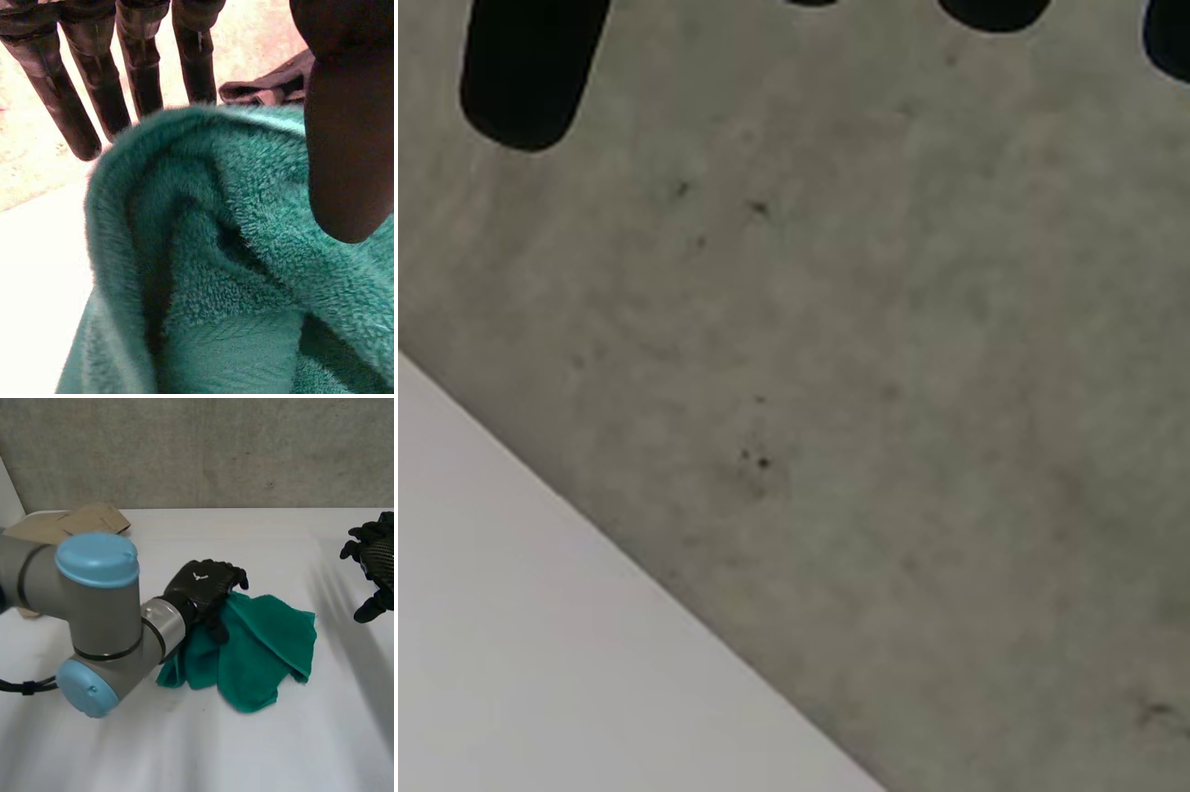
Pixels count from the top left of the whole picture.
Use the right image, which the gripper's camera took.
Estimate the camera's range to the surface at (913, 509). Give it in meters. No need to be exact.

Depth: 0.67 m.

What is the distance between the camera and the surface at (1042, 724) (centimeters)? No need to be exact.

Roughly 65 cm.

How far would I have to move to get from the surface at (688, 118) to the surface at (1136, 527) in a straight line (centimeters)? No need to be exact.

Close to 27 cm.

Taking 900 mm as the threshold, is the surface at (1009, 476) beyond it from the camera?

No

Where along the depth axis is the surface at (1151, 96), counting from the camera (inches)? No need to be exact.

Its depth is about 25 in.

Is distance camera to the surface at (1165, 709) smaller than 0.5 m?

No

